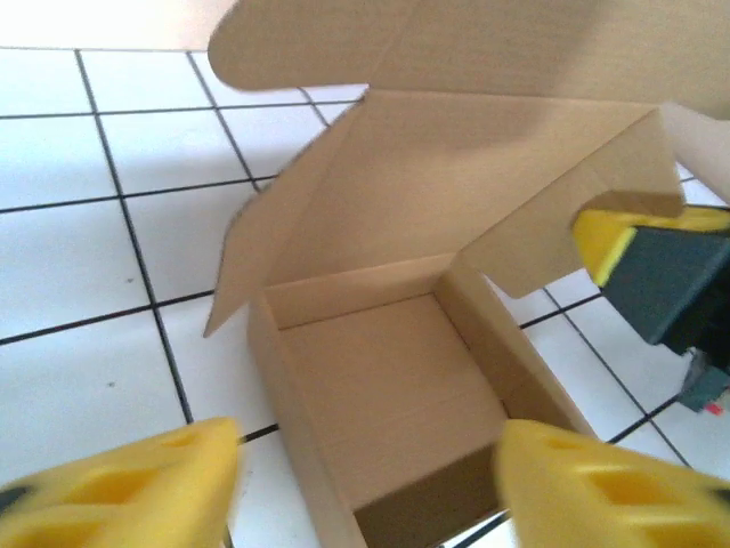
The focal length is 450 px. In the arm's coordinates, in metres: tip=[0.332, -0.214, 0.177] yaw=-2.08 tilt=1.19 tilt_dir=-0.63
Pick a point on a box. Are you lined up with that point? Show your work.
Box: at (388, 365)
Spot straight below the gripper: below the picture
Offset right in the picture ~ 0.062 m
Offset up in the picture ~ 0.115 m
Picture right, in the arm's axes = (cos(yaw), sin(yaw)) = (cos(-2.08), sin(-2.08)) = (-0.487, -0.873)
Picture up, in the arm's axes = (-sin(yaw), cos(yaw)) = (0.873, -0.487)
Move = offset right * picture right + offset up * picture up = 0.062 * (-0.487, -0.873) + 0.115 * (0.873, -0.487) = (0.070, -0.110) m
Target = tip + move = (0.332, -0.214) + (0.070, -0.110) = (0.402, -0.324) m
Distance to move = sqrt(0.070**2 + (-0.110)**2) = 0.130 m
Lined up (within 0.02 m)? 0.130 >= 0.02, so no
